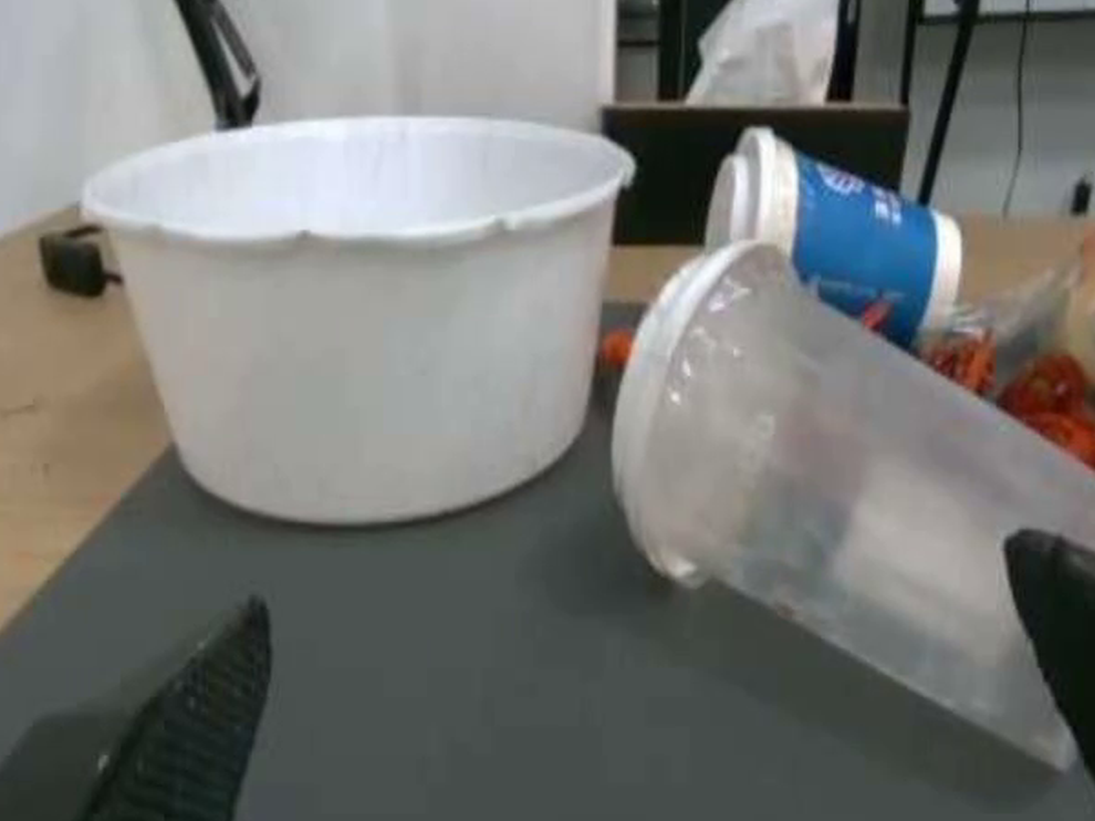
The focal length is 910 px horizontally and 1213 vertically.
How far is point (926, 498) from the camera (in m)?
0.23
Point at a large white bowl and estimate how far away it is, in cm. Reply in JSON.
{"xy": [367, 294], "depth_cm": 29.7}
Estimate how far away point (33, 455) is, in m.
0.40
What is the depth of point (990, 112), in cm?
258.8
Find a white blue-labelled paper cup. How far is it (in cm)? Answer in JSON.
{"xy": [865, 245], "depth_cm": 45.4}
